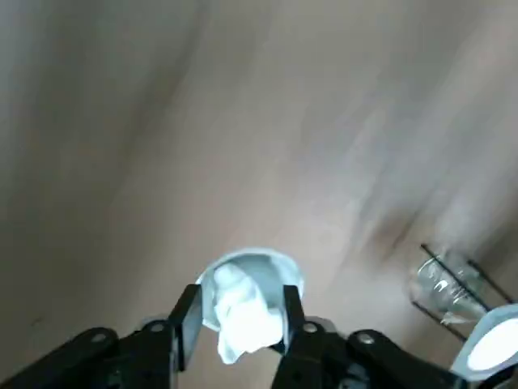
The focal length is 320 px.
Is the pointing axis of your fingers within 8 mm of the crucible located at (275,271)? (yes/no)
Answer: no
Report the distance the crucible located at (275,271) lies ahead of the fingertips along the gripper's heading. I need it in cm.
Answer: 0.7 cm
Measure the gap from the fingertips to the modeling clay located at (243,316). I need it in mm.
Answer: 18 mm
